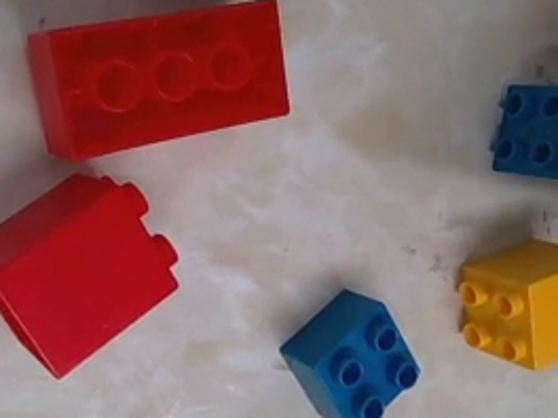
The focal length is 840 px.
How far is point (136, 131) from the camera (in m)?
0.21
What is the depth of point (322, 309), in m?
0.27
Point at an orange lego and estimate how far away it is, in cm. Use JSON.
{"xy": [531, 315], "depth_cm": 27.3}
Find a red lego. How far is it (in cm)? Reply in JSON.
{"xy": [136, 83], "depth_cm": 20.7}
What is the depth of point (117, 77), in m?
0.20
